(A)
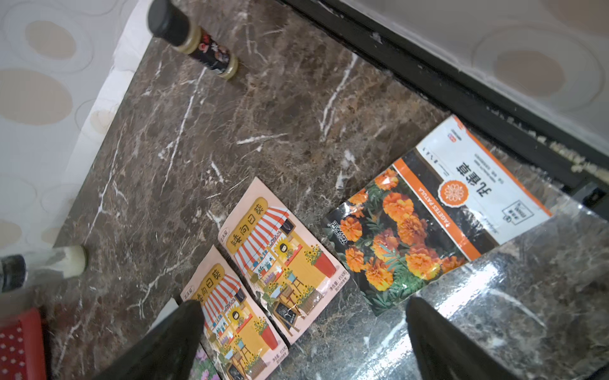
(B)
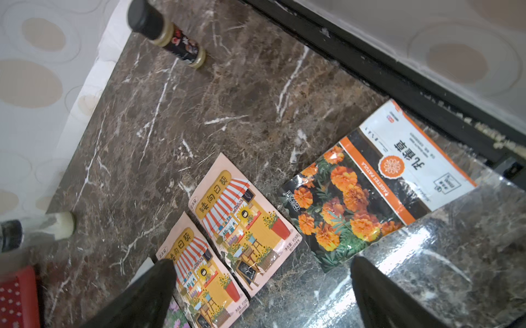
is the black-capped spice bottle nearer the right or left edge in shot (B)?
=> left
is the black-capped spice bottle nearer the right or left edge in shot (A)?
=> left
